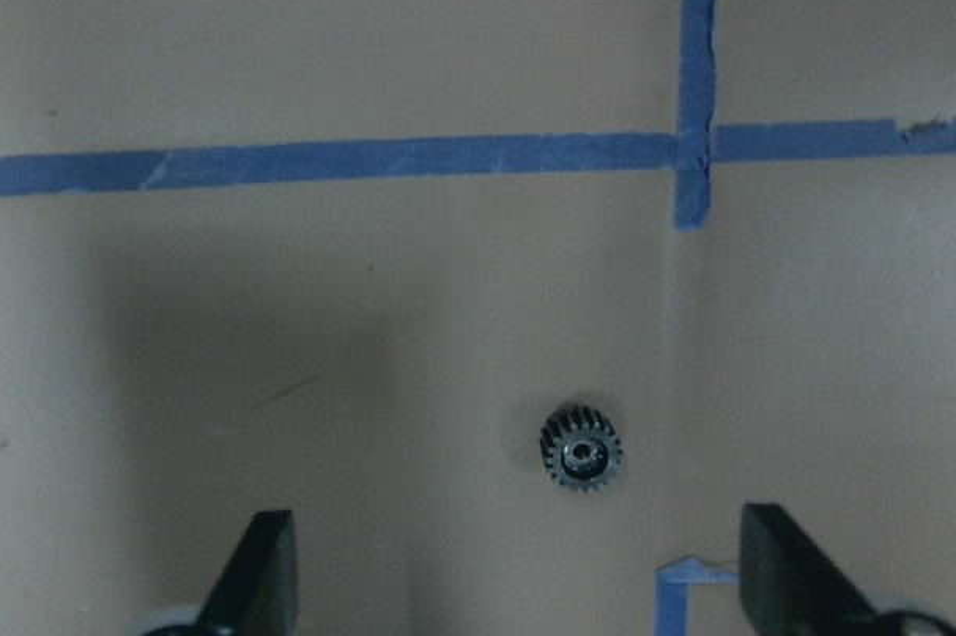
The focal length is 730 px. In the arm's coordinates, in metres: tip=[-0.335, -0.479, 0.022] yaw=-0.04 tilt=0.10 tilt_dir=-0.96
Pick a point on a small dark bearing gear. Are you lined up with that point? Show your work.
Small dark bearing gear: pixel (580, 443)
Going straight down, the gripper lands at: (491, 431)
Offset right in the image ≈ 0.024 m
Offset up in the image ≈ -0.003 m
Image right, in the arm's axes = (cos(yaw), sin(yaw)) = (cos(-0.04), sin(-0.04)) = (0.999, -0.040)
Image up, in the arm's axes = (-sin(yaw), cos(yaw)) = (0.040, 0.999)
Move = offset right × image right + offset up × image up = 0.024 × (0.999, -0.040) + (-0.003) × (0.040, 0.999) = (0.024, -0.004) m
Goal = tip + move = (-0.335, -0.479) + (0.024, -0.004) = (-0.311, -0.483) m
Distance to move = √(0.024² + (-0.004)²) = 0.024 m
Lined up (within 0.02 m)? 0.024 ≥ 0.02, so no
